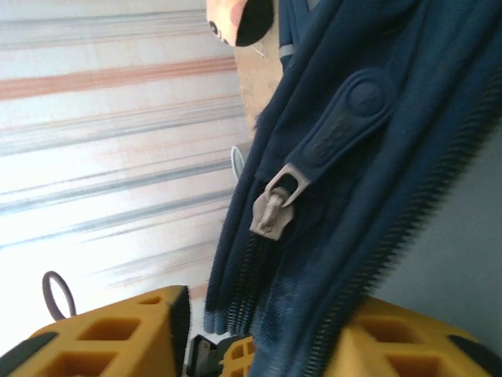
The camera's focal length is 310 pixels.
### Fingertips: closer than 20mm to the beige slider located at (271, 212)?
No.

